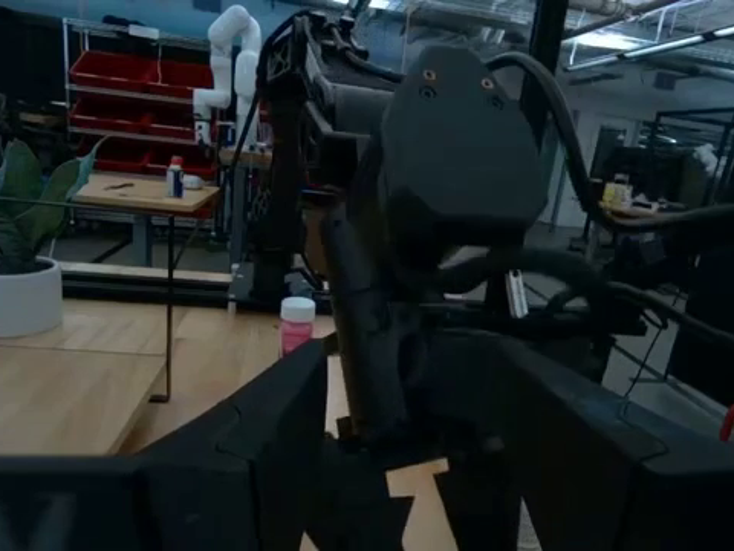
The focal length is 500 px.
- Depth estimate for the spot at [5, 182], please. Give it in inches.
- 21.1 in.
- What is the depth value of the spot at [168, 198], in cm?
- 227.3 cm.
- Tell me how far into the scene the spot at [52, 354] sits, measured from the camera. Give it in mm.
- 455 mm.
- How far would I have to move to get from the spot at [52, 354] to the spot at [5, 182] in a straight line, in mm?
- 216 mm.
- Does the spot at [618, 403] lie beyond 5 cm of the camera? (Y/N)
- Y.
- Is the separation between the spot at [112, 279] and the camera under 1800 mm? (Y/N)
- Y.
